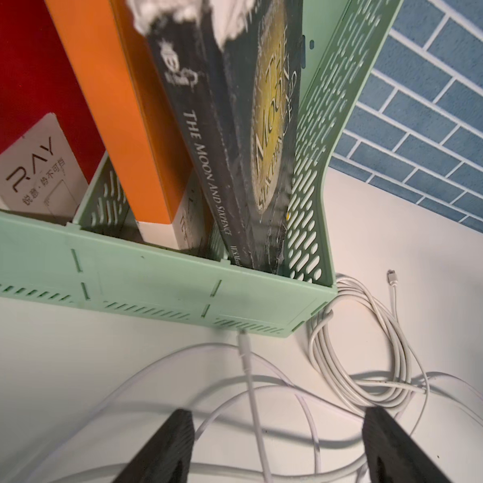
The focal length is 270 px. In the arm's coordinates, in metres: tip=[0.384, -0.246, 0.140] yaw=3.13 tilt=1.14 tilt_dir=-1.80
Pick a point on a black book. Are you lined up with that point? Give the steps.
Black book: pixel (224, 47)
Spot straight below the gripper: (201, 438)
Offset right in the picture: about -0.047 m (as if seen from straight overhead; perspective puts the point's pixel right of the landing spot)
Offset up in the picture: about 0.069 m
Picture right, in the arm's axes = (cos(yaw), sin(yaw)) = (cos(3.13), sin(3.13)) = (-1.000, 0.012)
Picture up, in the arm's axes = (-sin(yaw), cos(yaw)) = (-0.012, -1.000)
Move = offset right * picture right + offset up * picture up = -0.047 * (-1.000, 0.012) + 0.069 * (-0.012, -1.000) = (0.046, -0.070) m
Target = tip + move = (0.384, -0.246) + (0.046, -0.070) = (0.430, -0.316) m
Length of the move = sqrt(0.046^2 + (-0.070)^2) = 0.084 m
Lined up (within 0.02 m)? 0.084 >= 0.02, so no
